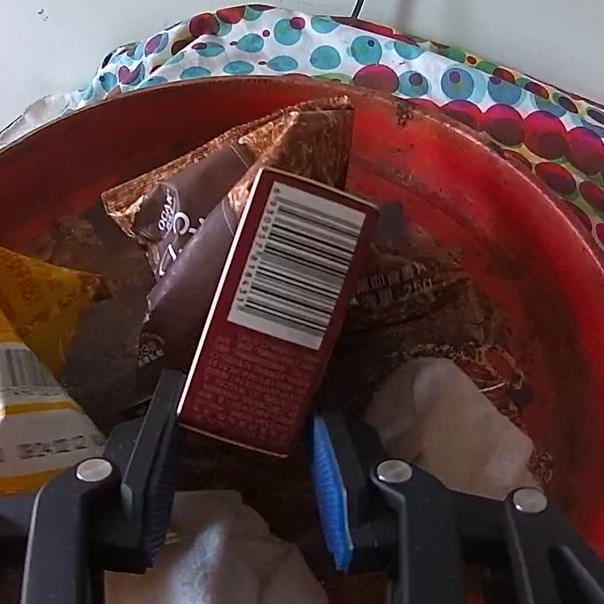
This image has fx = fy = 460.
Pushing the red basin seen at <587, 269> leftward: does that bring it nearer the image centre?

yes

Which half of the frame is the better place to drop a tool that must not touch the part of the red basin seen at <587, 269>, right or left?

left

